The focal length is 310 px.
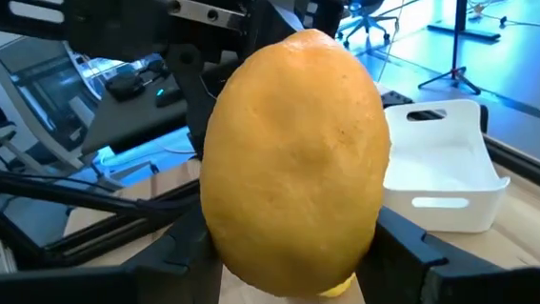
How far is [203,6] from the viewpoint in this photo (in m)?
0.161

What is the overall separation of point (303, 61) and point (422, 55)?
3.161m

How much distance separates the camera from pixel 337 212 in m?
0.073

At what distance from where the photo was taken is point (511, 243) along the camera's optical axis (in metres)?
0.356

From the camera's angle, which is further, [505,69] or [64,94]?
[505,69]

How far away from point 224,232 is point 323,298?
0.334 metres

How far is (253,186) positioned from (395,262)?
1.48 inches

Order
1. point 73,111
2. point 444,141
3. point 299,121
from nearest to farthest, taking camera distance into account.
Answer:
point 299,121
point 444,141
point 73,111

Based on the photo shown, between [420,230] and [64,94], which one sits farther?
[64,94]

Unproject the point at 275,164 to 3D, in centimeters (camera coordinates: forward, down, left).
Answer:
(7.2, 0.3, -0.1)

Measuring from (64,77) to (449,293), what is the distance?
92.72 inches

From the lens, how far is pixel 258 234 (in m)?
0.074

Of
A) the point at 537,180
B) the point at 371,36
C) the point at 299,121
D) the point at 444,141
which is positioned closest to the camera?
the point at 299,121

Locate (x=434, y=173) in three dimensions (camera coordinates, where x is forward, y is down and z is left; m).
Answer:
(0.467, 0.033, -0.248)

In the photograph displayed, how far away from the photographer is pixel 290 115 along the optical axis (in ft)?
0.238

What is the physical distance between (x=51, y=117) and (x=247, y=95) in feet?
7.176

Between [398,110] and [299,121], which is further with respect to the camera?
[398,110]

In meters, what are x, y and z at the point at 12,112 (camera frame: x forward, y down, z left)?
(2.659, -0.344, 2.269)

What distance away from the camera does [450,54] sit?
266.0cm

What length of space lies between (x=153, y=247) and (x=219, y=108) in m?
0.037

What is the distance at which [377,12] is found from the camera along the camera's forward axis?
355.0 cm

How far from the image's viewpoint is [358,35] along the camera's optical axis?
11.780 ft

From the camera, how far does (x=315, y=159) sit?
72 millimetres
